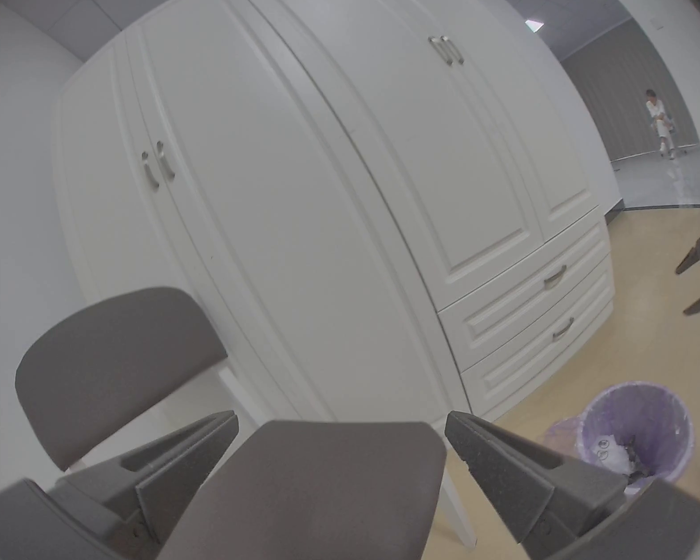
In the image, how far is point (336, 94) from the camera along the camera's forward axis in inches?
17.39

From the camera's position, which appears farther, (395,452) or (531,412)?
(531,412)

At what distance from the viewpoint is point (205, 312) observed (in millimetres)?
444

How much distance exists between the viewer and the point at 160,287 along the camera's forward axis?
0.370m

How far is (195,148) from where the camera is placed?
0.413m

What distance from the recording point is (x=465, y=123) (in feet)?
1.582

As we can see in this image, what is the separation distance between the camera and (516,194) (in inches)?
20.12

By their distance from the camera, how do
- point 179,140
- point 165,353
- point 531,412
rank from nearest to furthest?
1. point 165,353
2. point 179,140
3. point 531,412

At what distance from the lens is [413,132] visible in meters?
0.469

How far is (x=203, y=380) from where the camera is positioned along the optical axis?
44.7cm

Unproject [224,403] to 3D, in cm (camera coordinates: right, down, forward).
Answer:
(-30.1, 29.1, 46.0)

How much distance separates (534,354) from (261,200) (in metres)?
0.830

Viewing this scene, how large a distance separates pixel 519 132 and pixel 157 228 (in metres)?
0.953

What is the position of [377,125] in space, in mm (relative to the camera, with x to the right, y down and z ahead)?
(61, -341, 458)

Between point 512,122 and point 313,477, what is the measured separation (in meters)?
0.896

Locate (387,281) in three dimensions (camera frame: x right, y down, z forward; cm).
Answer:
(7.9, 0.3, 48.5)

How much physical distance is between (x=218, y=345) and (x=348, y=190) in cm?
41.0

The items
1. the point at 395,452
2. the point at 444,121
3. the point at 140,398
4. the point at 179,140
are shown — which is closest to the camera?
the point at 395,452

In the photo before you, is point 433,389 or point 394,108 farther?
point 433,389

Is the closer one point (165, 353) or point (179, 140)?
point (165, 353)

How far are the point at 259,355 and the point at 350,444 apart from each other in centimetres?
29.2

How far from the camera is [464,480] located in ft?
1.441

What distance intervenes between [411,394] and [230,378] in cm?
42.0
